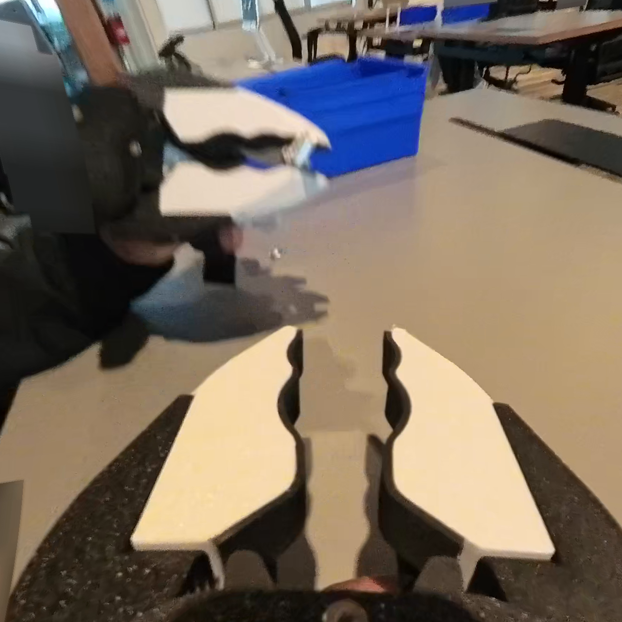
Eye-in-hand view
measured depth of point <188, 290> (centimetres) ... 37.1
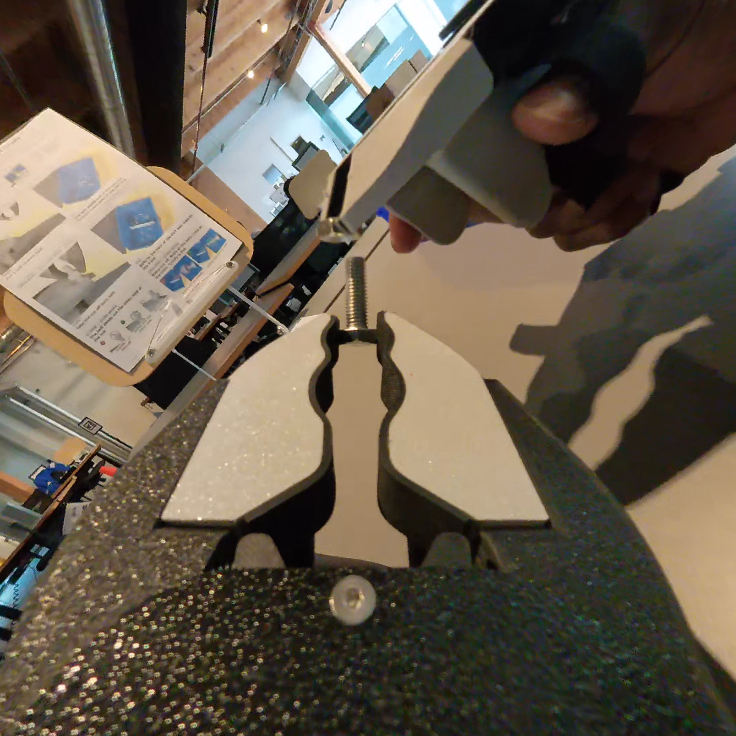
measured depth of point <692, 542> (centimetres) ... 11.8
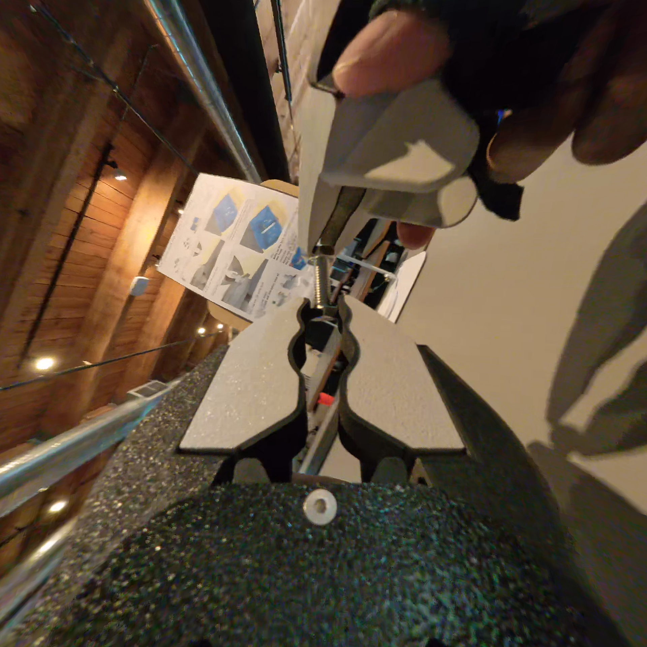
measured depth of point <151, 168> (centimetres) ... 322.1
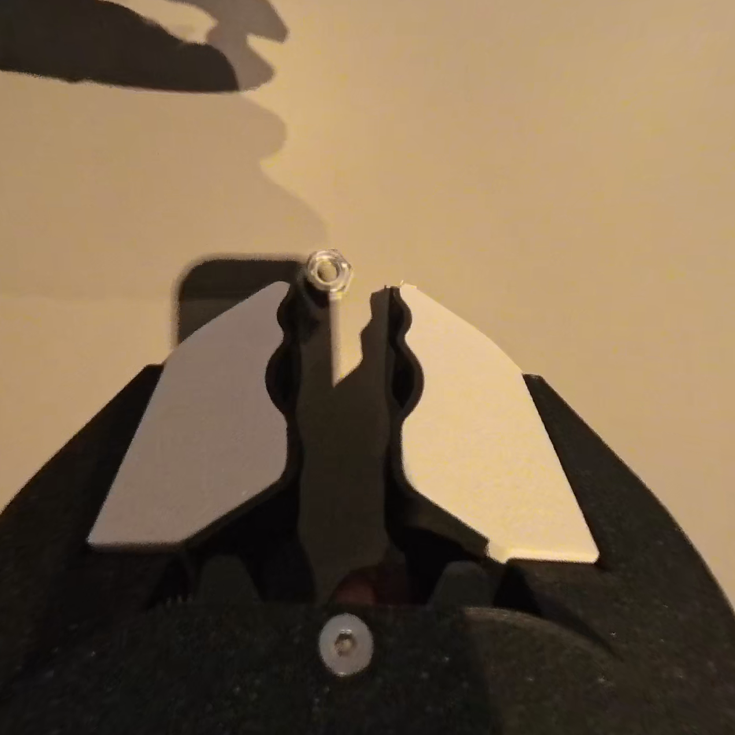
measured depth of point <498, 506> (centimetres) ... 7.0
